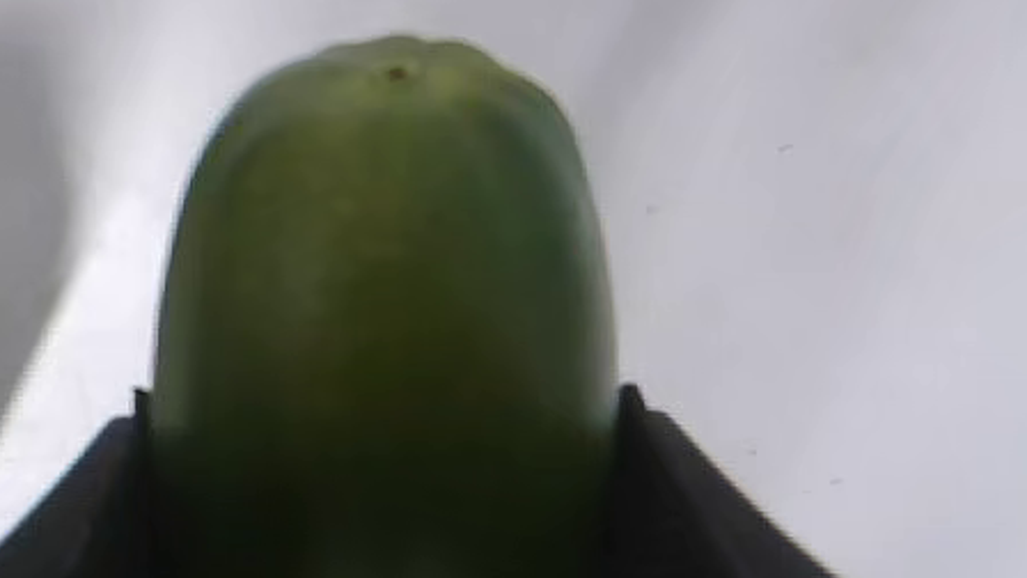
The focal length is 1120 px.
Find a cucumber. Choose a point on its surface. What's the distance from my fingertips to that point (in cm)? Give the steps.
Where the fingertips would meet: at (383, 486), depth ≈ 12.1 cm
Cucumber: at (386, 384), depth ≈ 8.4 cm
Forward = object depth − fingertip depth = 8.4 − 12.1 = -3.7 cm
Right of the fingertips ≈ 0.1 cm
Down from the fingertips ≈ -1.5 cm
Straight-line distance = √(forward² + right² + down²) = √((-3.7)² + 0.1² + (-1.5)²) = 4.0 cm
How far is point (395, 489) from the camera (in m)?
0.086
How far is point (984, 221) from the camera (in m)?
0.191
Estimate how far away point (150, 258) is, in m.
0.183
